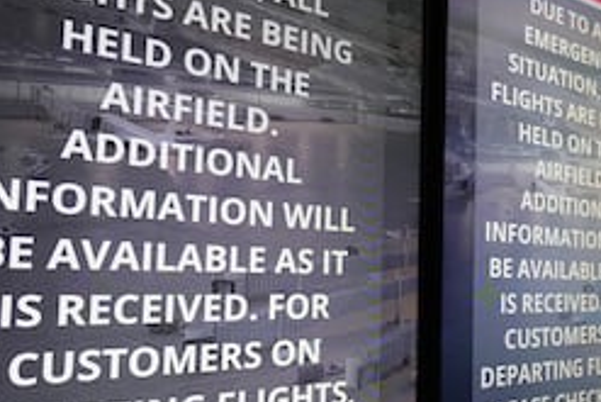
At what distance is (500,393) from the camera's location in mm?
1632

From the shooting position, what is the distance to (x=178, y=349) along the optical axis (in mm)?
1171

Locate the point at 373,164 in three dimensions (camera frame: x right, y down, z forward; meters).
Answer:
(0.13, -0.07, 1.44)

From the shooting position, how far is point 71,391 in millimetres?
1073

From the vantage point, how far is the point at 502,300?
164 centimetres

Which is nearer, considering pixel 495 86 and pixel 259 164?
pixel 259 164

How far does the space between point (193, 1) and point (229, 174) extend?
263 millimetres

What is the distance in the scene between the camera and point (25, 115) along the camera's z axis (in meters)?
1.07

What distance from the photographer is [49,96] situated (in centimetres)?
109

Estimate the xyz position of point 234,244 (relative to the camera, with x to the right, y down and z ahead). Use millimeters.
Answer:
(-96, 66, 1237)

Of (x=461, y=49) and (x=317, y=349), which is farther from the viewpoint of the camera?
(x=461, y=49)

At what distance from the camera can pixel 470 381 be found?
1.57 meters

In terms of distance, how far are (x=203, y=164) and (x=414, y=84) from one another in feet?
1.69

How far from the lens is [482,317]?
1599 millimetres

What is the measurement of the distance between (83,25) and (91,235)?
0.28 metres

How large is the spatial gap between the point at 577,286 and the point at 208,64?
105 centimetres

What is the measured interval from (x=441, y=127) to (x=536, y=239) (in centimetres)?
36

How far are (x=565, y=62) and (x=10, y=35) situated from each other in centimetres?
126

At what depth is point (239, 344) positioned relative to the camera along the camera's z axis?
4.04 ft

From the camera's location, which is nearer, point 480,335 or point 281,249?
point 281,249

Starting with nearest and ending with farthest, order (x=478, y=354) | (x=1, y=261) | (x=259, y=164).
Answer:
(x=1, y=261) → (x=259, y=164) → (x=478, y=354)

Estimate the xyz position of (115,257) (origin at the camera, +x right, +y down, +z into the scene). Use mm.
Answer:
(-245, 75, 1117)

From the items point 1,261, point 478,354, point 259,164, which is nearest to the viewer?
point 1,261
